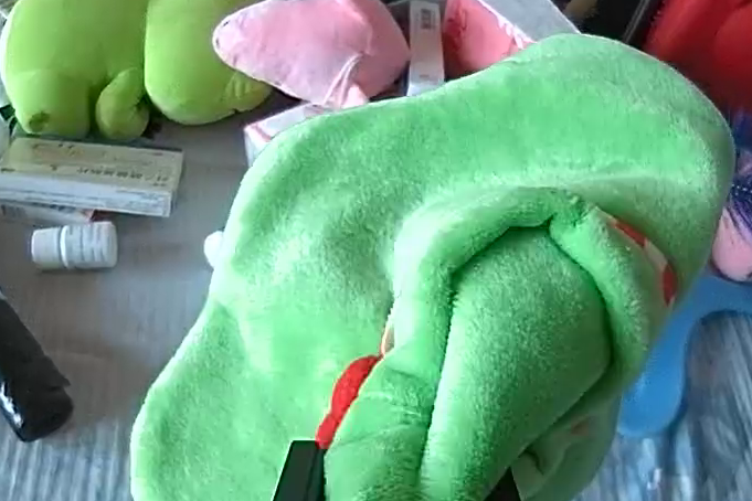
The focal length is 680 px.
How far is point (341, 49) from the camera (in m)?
0.389
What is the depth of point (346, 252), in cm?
12.4
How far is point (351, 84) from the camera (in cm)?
40.2
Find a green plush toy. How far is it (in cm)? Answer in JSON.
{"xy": [102, 41], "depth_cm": 40.9}
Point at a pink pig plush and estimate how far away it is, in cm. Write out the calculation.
Pixel: (322, 41)
Endpoints: (261, 80), (384, 6)
Span in pixels = √((384 − 261)² + (80 − 6)²) = 144 px
True span ≈ 8.8 cm
Distance = focal length × true span / span in pixels = 680 × 8.8 / 144 = 41.6 cm
